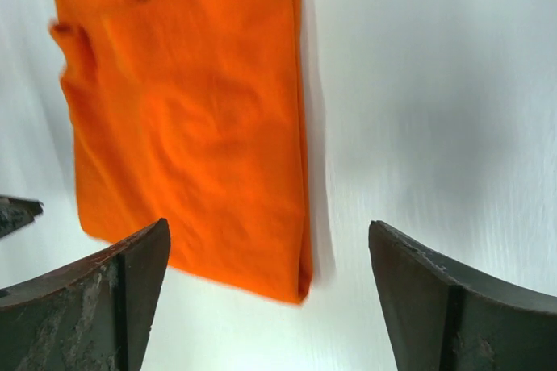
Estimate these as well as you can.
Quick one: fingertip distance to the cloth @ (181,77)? I estimate 12.2 cm.
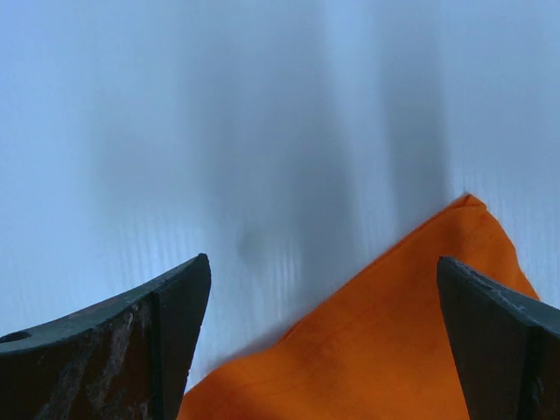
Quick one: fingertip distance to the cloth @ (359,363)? I estimate 5.2 cm.
